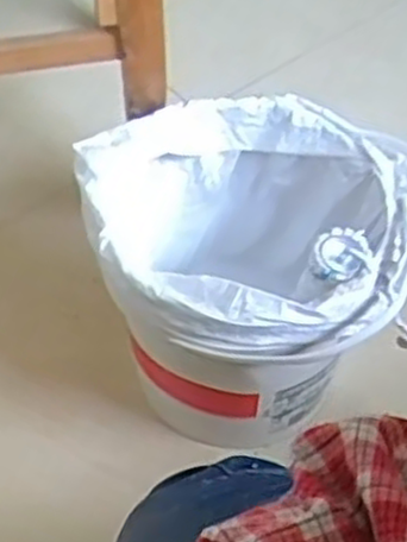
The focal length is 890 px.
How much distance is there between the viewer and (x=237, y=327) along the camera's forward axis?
0.673 meters

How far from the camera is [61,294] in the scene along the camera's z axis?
37.23 inches

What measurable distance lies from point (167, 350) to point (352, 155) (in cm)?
25.2

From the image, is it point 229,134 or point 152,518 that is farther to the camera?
point 229,134

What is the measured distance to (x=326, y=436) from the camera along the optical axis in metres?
0.321

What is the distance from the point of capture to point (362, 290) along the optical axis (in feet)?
2.276

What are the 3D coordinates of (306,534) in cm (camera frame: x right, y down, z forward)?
(3.3, 8.5, 28.3)

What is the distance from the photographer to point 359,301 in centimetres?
69.1

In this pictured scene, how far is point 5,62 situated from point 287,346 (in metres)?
0.387

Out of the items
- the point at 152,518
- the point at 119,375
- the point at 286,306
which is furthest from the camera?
the point at 119,375

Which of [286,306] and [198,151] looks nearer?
[286,306]

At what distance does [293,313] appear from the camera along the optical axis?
2.230ft

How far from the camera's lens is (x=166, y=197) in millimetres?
872

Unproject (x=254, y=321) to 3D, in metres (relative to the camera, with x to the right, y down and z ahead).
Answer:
(0.038, 0.038, 0.674)

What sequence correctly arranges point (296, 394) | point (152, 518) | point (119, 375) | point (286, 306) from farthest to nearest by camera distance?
point (119, 375), point (296, 394), point (286, 306), point (152, 518)

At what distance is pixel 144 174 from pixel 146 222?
0.066 meters

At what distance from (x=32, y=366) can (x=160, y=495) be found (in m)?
0.365

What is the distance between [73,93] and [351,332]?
58.4 cm

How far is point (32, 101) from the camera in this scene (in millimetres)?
1163

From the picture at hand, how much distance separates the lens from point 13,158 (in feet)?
3.703

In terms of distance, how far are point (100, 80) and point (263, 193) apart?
32.4 centimetres

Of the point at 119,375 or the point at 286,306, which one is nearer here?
the point at 286,306

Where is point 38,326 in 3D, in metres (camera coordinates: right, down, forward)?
(-0.174, 0.058, 0.934)
